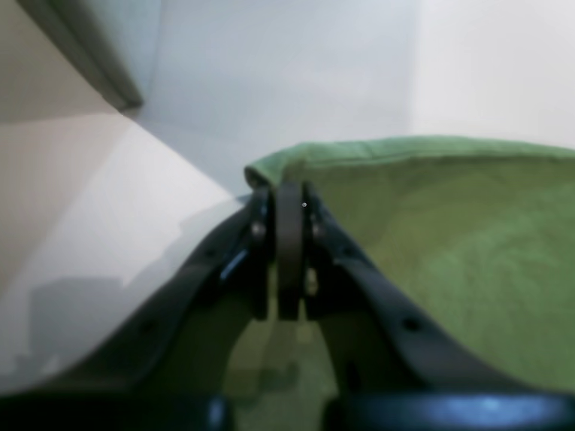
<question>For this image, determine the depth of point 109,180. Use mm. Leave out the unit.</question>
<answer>200</answer>
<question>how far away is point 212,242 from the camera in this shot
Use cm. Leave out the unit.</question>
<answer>8.9</answer>
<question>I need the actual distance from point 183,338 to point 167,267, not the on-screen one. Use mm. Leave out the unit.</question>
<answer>145</answer>
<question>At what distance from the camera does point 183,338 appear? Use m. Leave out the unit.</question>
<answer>0.061</answer>
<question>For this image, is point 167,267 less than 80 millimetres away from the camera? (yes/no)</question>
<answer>No.</answer>
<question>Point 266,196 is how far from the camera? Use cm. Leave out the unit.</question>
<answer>11.2</answer>
